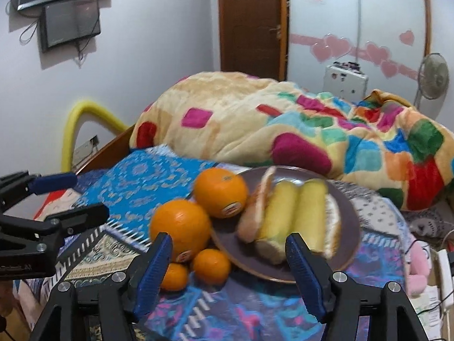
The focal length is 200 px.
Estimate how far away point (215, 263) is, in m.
0.177
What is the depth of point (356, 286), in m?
0.063
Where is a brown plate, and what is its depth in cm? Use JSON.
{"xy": [243, 255], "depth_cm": 19.9}
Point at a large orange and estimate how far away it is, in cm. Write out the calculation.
Location: (219, 190)
Edge pixels: (194, 184), (246, 202)
Size in pixels = sqrt((246 - 194)**2 + (202 - 184)**2) = 55 px
Physical size ~ 6.0 cm
Distance = focal length * physical size / size in pixels = 200 * 6.0 / 55 = 21.8 cm
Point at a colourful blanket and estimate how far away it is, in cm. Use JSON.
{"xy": [377, 143], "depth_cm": 47.8}
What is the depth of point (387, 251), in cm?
19.4
